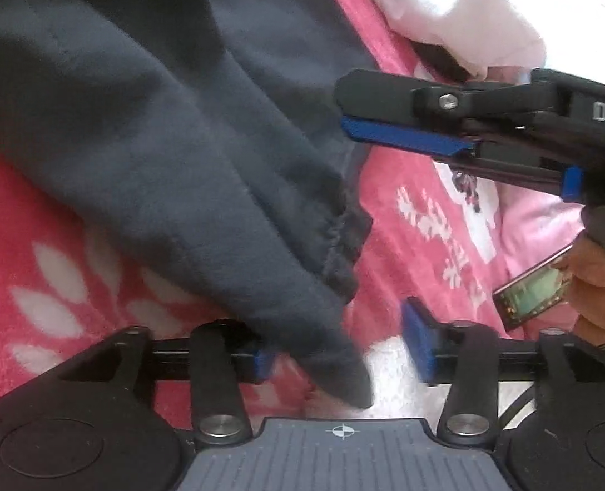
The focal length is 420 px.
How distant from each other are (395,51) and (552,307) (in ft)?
1.273

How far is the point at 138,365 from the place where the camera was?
8.5 cm

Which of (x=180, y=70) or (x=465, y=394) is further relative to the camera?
(x=180, y=70)

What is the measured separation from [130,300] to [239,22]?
0.131 m

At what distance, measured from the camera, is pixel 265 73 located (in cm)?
17.8

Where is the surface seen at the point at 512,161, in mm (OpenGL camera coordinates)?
(88, 35, -158)

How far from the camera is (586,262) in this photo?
14.8 centimetres

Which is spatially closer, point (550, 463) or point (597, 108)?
point (550, 463)

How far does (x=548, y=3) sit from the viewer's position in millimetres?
616

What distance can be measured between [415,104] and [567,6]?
2.512ft

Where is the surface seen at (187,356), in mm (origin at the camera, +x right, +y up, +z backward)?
(-28, -27, -97)

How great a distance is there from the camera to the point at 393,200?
0.294 m

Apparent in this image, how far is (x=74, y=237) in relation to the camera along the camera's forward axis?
11.1cm

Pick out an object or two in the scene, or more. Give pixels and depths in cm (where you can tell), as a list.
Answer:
- dark grey garment (132, 75)
- pink pillow (594, 25): 54.2 cm

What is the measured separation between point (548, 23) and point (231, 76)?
0.740 m

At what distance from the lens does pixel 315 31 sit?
22.5cm

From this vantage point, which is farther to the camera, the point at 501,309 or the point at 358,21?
the point at 501,309

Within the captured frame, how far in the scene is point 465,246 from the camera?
0.405 m
